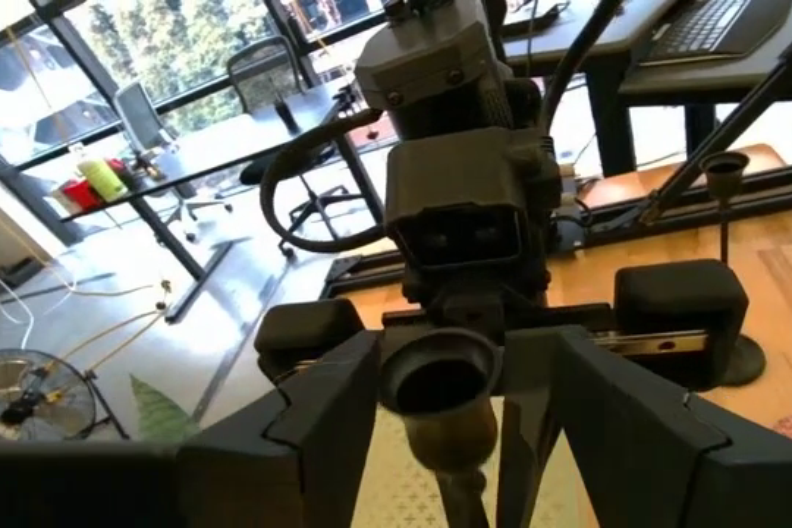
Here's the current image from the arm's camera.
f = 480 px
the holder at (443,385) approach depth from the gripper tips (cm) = 0.8
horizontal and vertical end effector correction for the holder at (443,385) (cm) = 0.4 left and 1.5 down
